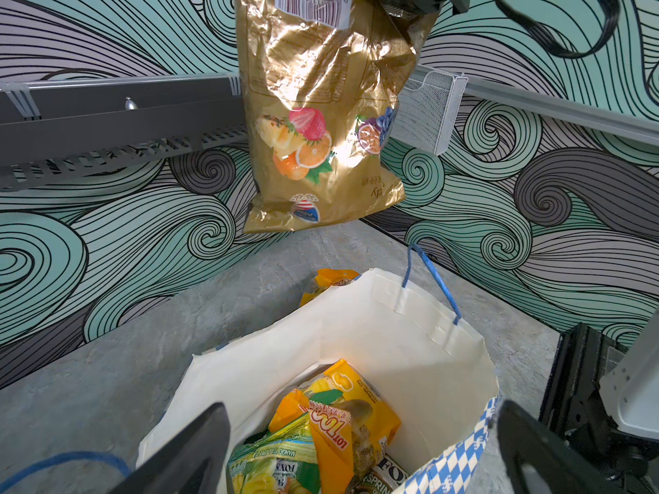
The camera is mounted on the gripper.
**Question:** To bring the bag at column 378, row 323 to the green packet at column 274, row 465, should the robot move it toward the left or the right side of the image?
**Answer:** Left

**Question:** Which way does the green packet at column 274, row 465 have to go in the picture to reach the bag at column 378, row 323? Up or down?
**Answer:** Up

